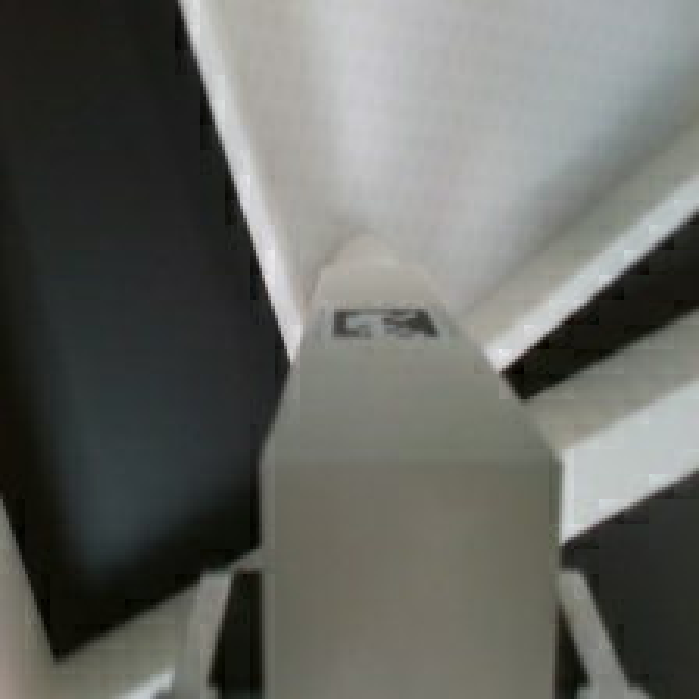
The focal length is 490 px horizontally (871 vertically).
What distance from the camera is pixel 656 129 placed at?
0.617 feet

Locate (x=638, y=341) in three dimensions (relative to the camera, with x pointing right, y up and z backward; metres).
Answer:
(0.117, 0.001, -0.204)

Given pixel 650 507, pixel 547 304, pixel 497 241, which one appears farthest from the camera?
pixel 650 507

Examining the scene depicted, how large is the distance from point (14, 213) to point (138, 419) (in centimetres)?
6.0

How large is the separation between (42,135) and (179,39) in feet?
0.172

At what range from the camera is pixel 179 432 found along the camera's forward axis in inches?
7.75

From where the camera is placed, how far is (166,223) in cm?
18.2

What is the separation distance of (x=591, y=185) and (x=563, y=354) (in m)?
0.039

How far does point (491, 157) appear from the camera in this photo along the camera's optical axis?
0.185m

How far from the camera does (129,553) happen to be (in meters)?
0.204

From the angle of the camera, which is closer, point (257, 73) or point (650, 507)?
point (257, 73)

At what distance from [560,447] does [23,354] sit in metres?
0.201

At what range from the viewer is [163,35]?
0.562 feet

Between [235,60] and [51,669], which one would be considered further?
[51,669]

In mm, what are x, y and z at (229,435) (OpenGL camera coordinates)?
(-50, -21, -199)

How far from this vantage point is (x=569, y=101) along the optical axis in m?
0.184

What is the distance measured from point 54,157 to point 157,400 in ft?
0.199

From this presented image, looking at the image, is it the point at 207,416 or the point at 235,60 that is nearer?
the point at 235,60

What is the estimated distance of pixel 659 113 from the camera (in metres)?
0.187

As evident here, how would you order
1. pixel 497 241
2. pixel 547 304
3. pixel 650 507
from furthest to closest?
pixel 650 507, pixel 497 241, pixel 547 304

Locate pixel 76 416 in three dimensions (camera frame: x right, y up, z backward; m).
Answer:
(-0.108, -0.016, -0.192)

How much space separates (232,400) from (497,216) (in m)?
0.111

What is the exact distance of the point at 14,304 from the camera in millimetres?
182
